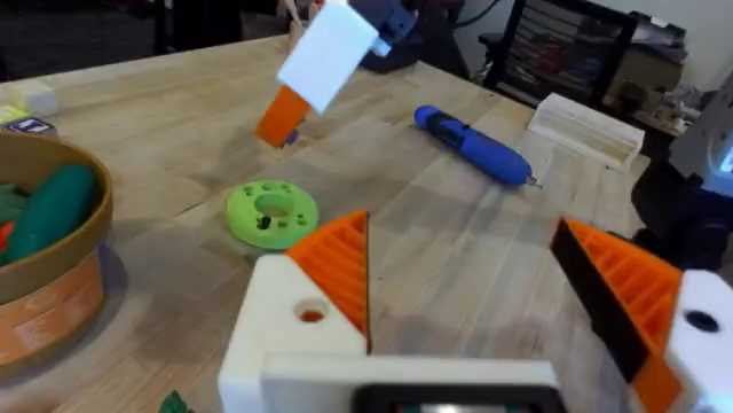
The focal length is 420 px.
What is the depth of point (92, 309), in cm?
26.9
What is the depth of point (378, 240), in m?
0.434
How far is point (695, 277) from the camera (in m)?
0.122
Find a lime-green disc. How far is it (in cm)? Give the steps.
Pixel: (270, 207)
Endpoints: (226, 215), (317, 215)
Apparent span = 317 - 226 = 91 px
Actual span: about 8.6 cm
Distance = focal length * actual span / apparent span = 420 * 8.6 / 91 = 39.7 cm
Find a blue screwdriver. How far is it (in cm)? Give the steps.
Pixel: (489, 155)
Endpoints: (415, 111), (538, 185)
Apparent span = sqrt((538 - 415)^2 + (185 - 111)^2) = 144 px
Actual span: about 21.9 cm
Distance = focal length * actual span / apparent span = 420 * 21.9 / 144 = 63.9 cm
